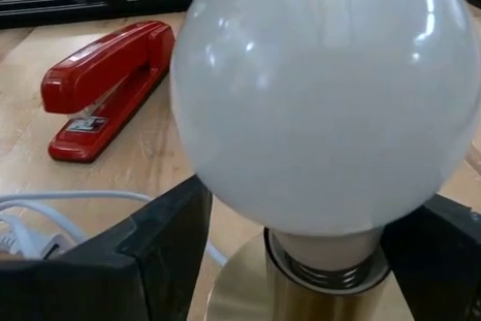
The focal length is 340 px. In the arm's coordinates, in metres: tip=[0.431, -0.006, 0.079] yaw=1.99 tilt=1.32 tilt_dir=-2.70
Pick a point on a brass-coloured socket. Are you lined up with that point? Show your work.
Brass-coloured socket: pixel (285, 295)
Going straight down, the gripper lands: below the image
Offset right in the image ≈ -0.004 m
Offset up in the image ≈ -0.026 m, ignoring height (the point only appears above the landing spot because of the viewpoint)
Image right, in the arm's axes = (cos(yaw), sin(yaw)) = (cos(1.99), sin(1.99)) = (-0.407, 0.913)
Image up, in the arm's axes = (-sin(yaw), cos(yaw)) = (-0.913, -0.407)
Move = offset right · image right + offset up · image up = -0.004 · (-0.407, 0.913) + (-0.026) · (-0.913, -0.407) = (0.025, 0.007) m
Target = tip + move = (0.431, -0.006) + (0.025, 0.007) = (0.456, 0.001) m
Length of the move = √(0.025² + 0.007²) = 0.026 m
Lined up (within 0.02 m)? 0.026 ≥ 0.02, so no
